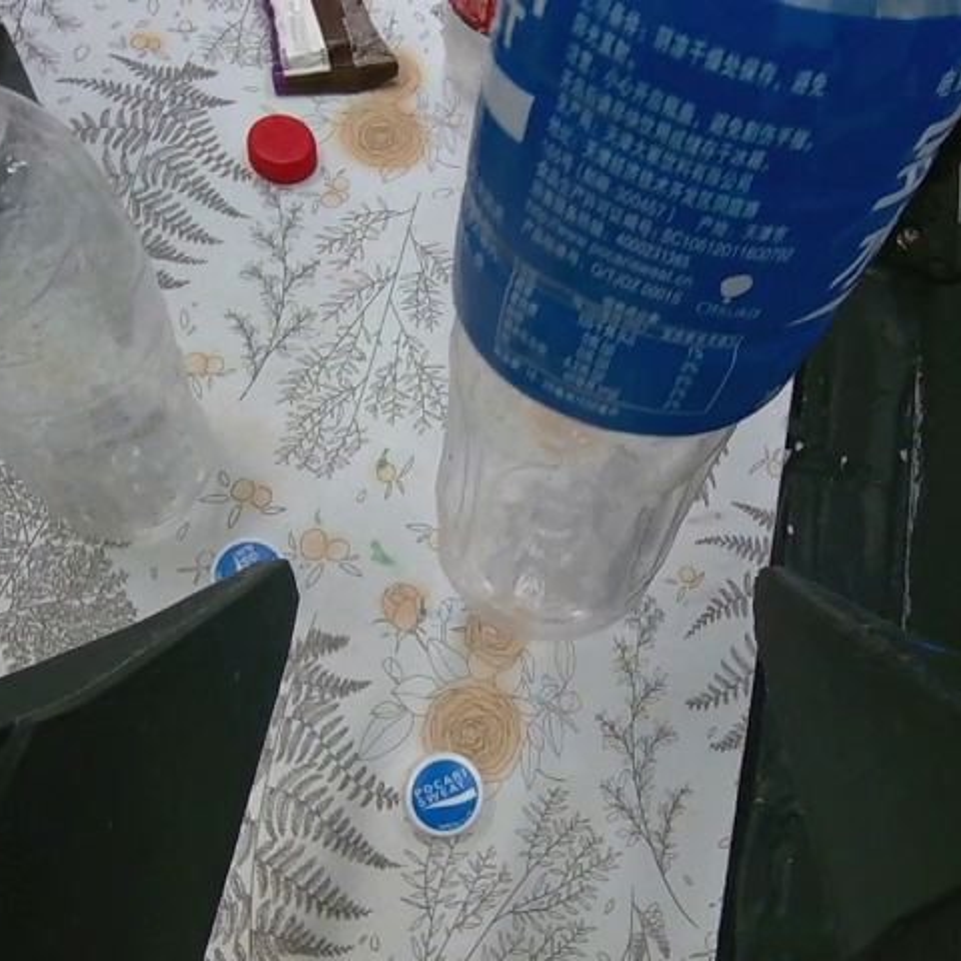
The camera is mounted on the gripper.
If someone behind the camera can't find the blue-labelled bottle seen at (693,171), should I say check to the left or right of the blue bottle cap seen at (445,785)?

right

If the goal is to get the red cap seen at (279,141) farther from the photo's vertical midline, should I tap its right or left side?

right

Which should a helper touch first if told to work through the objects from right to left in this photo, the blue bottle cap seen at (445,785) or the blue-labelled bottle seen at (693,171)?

the blue-labelled bottle

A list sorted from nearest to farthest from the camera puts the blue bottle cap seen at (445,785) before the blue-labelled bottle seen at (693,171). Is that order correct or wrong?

wrong

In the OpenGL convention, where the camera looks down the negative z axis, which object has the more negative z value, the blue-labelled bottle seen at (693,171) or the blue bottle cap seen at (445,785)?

the blue bottle cap

